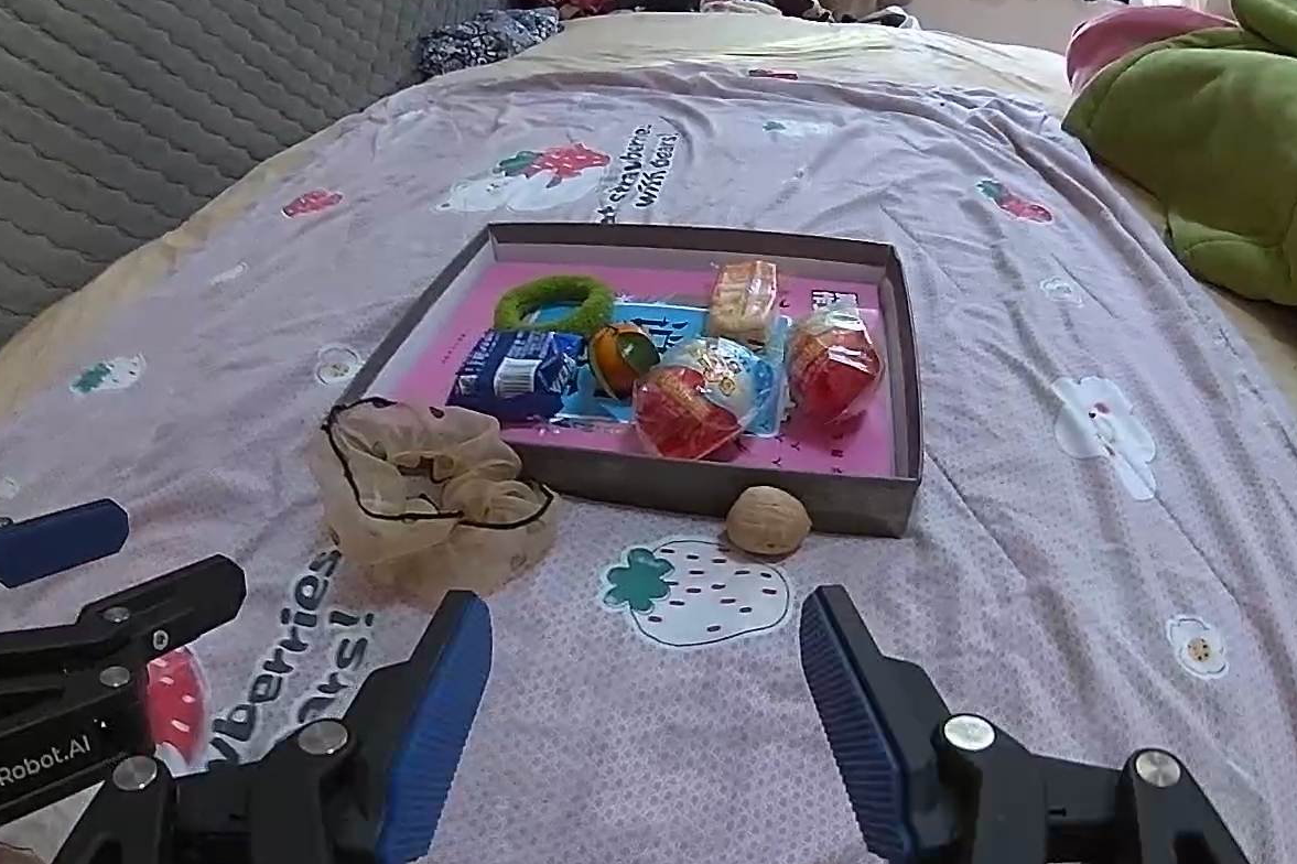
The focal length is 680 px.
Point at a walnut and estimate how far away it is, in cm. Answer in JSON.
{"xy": [769, 519], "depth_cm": 27.2}
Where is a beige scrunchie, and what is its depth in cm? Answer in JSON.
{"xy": [424, 490], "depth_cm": 28.3}
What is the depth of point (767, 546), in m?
0.277
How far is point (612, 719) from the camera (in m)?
0.226
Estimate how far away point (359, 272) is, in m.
0.502
